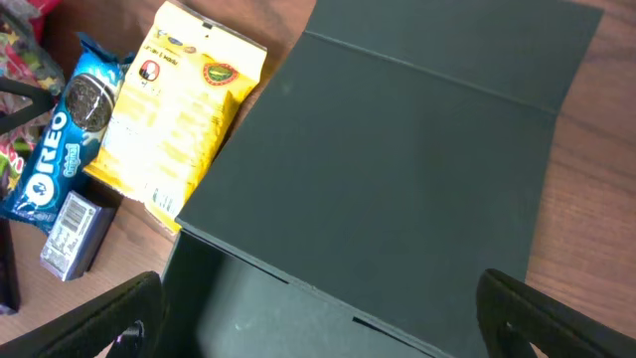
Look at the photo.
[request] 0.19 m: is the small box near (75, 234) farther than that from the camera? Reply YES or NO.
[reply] YES
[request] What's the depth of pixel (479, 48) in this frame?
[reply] about 0.237 m
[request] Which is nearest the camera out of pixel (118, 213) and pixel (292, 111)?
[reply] pixel (292, 111)
